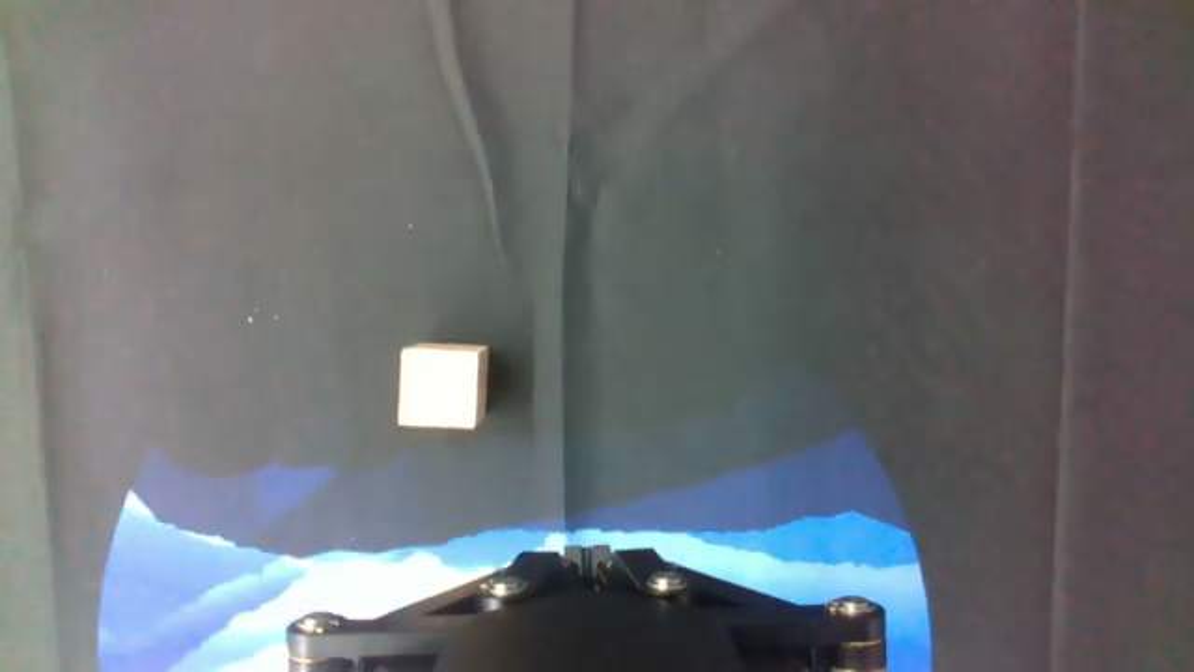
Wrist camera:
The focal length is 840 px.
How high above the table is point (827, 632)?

roughly 9.2 inches

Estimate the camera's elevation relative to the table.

roughly 13.8 inches

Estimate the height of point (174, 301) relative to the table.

roughly 0.0 inches

